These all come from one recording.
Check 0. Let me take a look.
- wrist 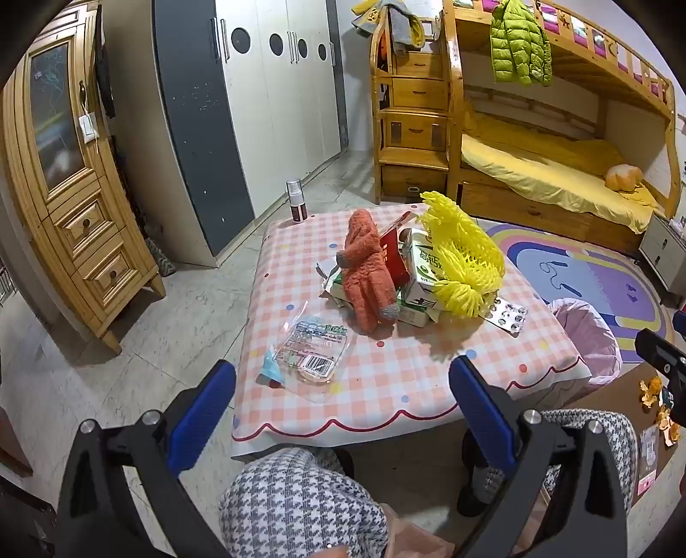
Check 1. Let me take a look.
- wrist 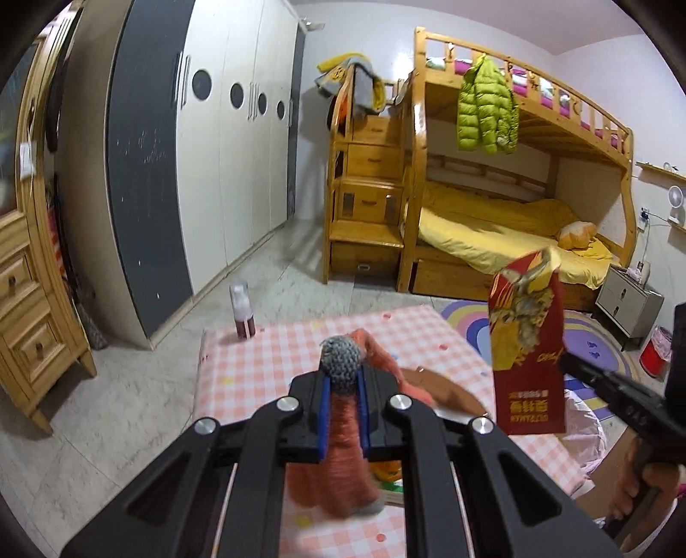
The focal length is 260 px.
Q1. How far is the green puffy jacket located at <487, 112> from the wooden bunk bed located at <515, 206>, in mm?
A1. 1568

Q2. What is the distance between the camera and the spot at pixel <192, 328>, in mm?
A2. 1069

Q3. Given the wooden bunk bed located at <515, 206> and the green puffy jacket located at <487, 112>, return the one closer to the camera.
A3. green puffy jacket

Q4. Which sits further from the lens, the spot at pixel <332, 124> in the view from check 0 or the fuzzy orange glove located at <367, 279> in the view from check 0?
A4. spot at pixel <332, 124> in the view from check 0

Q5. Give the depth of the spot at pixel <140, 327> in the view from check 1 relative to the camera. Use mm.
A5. 836

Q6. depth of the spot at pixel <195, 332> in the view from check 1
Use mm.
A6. 1053

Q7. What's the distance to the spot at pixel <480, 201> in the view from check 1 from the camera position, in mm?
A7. 2170

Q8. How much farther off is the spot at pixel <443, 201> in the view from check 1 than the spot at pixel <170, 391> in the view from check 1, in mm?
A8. 1335

